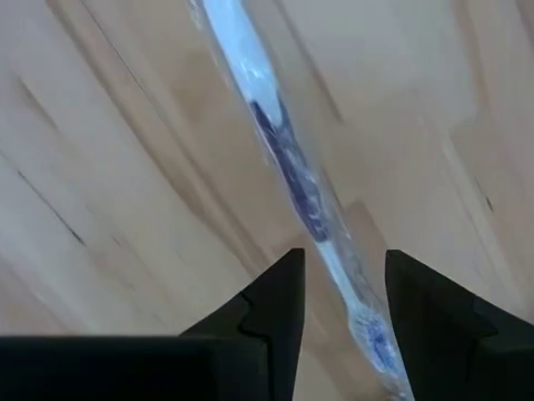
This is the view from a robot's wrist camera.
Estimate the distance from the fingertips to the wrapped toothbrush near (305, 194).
47 mm

